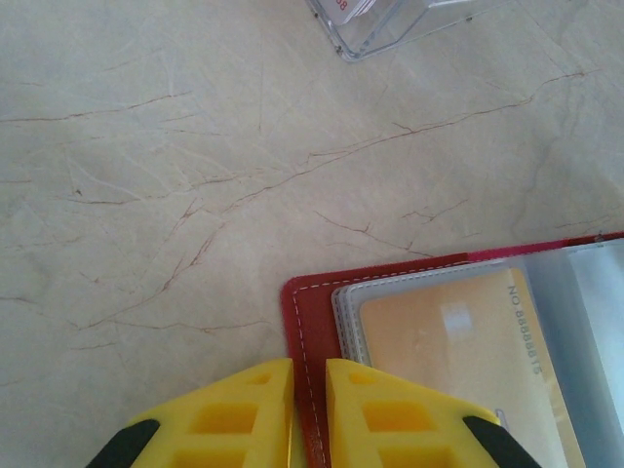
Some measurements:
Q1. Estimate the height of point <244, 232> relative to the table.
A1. 0.0 centimeters

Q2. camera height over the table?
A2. 9.8 centimeters

